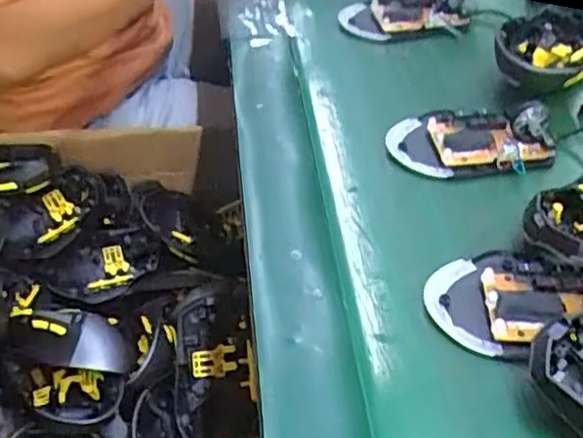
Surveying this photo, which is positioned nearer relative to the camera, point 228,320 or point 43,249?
point 228,320

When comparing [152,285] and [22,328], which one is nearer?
[22,328]

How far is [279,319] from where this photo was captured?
367mm

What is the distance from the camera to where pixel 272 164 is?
0.46 meters

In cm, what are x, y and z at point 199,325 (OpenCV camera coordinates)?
(-7.0, 8.0, 52.3)

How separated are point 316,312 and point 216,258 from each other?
34.1 cm

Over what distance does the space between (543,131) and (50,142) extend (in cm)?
47.1

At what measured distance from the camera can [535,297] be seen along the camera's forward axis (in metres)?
0.38

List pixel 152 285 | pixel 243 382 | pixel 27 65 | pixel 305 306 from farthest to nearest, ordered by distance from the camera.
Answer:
pixel 152 285 > pixel 27 65 > pixel 243 382 > pixel 305 306

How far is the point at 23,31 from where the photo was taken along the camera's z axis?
1.591 ft

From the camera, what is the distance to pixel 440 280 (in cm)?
39.0

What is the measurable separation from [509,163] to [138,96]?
482mm

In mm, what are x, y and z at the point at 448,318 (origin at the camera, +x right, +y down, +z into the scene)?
(83, 52, 369)

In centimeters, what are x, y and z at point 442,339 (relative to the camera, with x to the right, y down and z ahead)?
(7.9, 6.3, 36.6)

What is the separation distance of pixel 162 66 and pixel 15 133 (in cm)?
21.2

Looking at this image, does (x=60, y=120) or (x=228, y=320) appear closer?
(x=228, y=320)

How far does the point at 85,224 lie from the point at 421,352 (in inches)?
16.92

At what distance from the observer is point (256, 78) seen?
21.11 inches

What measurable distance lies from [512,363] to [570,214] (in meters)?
0.10

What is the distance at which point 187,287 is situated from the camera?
0.65 meters

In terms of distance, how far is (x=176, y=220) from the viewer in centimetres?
72.2

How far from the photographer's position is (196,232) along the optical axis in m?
0.69

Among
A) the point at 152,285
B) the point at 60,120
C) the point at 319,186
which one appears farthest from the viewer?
the point at 60,120
